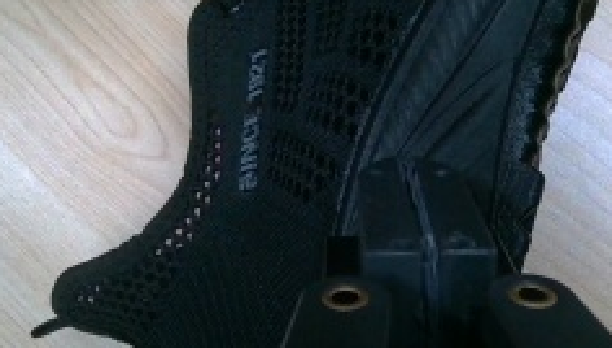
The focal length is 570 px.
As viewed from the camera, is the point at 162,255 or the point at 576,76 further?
the point at 576,76

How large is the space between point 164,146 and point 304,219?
4.21 inches

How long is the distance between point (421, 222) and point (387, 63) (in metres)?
0.031

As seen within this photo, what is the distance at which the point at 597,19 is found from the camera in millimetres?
195

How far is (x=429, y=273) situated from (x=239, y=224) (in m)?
0.071

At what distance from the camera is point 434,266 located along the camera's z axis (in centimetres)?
7.6

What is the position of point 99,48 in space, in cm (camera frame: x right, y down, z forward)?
(-7.5, -4.6, 21.4)

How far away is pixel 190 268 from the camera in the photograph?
0.158 m

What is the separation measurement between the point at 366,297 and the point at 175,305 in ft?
0.324

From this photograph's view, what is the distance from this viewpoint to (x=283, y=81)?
138 mm

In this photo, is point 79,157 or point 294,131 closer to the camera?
point 294,131

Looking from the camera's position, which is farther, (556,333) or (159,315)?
(159,315)

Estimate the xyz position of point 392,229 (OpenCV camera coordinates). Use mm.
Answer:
(13, 8, 81)

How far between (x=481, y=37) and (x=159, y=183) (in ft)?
0.467

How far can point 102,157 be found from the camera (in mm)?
209

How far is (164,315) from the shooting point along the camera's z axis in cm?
16.2

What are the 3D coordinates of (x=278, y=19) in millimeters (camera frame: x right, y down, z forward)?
(-7, -42, 155)

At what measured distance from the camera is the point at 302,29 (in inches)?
5.47

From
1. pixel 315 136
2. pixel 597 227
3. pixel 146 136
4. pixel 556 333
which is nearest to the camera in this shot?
pixel 556 333

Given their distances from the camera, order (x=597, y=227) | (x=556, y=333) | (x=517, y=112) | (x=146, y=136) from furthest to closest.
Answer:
1. (x=146, y=136)
2. (x=597, y=227)
3. (x=517, y=112)
4. (x=556, y=333)

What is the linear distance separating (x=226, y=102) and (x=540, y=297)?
4.33 inches

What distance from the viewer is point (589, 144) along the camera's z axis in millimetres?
190

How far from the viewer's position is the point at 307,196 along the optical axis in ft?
0.376
